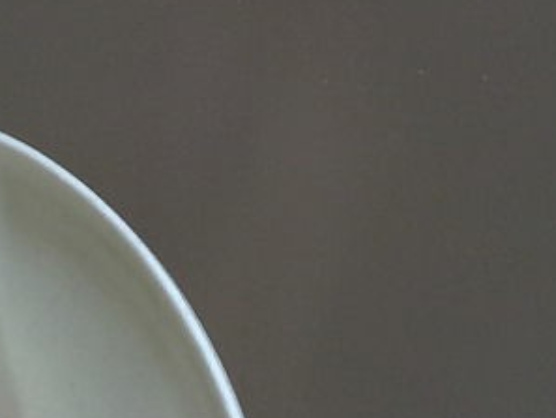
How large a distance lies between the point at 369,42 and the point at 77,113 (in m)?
0.152

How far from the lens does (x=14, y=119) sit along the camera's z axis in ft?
1.453

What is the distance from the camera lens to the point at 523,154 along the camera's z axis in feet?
1.207

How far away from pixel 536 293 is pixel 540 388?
1.48 inches

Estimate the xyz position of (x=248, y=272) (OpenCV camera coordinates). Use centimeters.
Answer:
(-1.4, 2.9, 40.4)

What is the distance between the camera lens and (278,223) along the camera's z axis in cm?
39.9

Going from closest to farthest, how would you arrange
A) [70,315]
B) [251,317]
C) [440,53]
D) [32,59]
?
[70,315] < [440,53] < [251,317] < [32,59]

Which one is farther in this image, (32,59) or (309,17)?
(32,59)

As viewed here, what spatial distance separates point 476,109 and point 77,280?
0.749 feet

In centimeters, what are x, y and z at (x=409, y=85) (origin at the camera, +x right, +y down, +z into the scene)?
(5.7, -5.4, 38.1)

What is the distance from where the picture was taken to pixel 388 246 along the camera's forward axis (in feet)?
1.262

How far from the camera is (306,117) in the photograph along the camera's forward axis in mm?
395

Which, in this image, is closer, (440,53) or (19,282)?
(19,282)

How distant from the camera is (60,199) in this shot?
0.191 meters

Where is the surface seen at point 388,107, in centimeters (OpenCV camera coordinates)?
(4.8, -4.5, 38.4)

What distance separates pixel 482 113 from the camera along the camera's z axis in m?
0.372

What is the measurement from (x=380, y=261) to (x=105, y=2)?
7.36 inches

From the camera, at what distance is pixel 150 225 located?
0.418m

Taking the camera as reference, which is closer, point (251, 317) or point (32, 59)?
point (251, 317)

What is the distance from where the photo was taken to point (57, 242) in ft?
0.639

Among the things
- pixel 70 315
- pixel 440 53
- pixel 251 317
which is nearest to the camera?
pixel 70 315

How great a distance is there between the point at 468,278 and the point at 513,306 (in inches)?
0.80

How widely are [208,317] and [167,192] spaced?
62 millimetres
